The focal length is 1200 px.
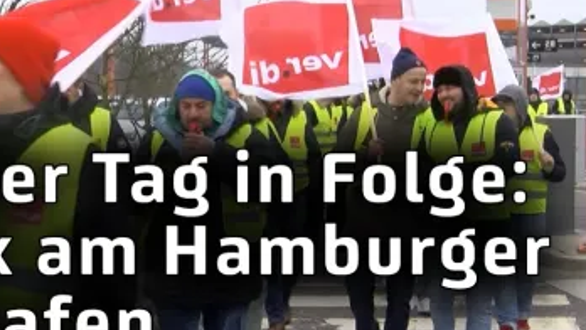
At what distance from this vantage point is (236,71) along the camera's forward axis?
7232 millimetres

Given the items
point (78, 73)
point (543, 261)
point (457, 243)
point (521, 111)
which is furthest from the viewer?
point (543, 261)

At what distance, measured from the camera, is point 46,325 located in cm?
304

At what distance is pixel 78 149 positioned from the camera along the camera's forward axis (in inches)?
120

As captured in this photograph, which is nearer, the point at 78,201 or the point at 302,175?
the point at 78,201

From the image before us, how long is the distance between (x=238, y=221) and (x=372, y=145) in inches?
53.5

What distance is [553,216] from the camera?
12.1m

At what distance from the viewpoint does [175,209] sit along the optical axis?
5.19 meters

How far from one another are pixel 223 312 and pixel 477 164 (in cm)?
172

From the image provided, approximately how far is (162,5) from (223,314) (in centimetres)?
304

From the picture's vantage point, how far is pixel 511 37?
51.2 meters

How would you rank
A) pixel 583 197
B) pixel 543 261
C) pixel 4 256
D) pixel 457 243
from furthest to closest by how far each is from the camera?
1. pixel 583 197
2. pixel 543 261
3. pixel 457 243
4. pixel 4 256

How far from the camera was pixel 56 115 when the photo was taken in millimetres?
3148

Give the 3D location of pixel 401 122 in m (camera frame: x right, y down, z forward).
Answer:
(0.60, -0.24, 6.65)

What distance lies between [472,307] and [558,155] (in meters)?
2.07

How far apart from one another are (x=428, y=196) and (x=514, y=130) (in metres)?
0.59

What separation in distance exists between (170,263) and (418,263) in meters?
2.06

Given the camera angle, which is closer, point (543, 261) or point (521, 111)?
point (521, 111)

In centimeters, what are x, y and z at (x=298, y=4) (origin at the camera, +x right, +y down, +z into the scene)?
(3, -97, 726)

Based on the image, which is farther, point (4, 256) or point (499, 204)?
point (499, 204)

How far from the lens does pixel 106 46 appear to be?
525cm

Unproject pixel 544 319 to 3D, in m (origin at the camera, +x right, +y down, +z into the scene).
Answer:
(1.80, 1.11, 8.66)

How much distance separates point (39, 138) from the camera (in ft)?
9.90
